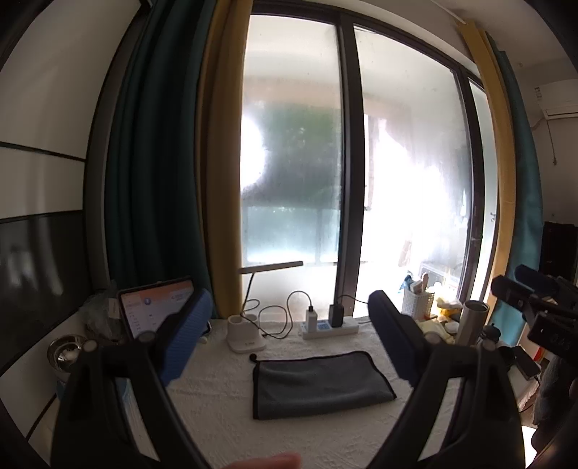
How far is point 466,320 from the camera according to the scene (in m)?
0.42

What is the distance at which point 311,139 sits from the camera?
0.77 meters

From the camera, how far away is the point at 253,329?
1.919ft

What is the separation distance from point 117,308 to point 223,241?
355mm

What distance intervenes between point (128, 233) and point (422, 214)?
1.15 metres

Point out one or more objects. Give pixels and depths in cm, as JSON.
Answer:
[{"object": "white textured tablecloth", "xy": [224, 415], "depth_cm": 30.9}, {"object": "white desk lamp", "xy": [246, 336], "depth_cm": 57.5}, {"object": "dark grey towel", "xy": [320, 382], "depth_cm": 41.8}]

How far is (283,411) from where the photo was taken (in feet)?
1.06

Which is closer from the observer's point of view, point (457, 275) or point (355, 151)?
point (355, 151)

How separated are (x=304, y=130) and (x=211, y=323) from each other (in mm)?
757

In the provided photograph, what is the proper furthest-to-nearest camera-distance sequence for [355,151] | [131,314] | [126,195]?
1. [355,151]
2. [126,195]
3. [131,314]

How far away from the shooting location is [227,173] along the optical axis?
57.0 cm

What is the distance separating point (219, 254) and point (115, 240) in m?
0.34

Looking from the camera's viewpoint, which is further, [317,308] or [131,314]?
[317,308]

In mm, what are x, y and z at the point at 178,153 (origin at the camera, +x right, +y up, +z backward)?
(-292, 216, -510)

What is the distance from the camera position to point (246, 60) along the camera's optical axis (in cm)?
67.9

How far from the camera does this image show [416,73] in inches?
30.27

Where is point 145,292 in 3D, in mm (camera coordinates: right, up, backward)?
(-373, -150, -479)

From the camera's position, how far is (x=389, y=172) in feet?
2.66
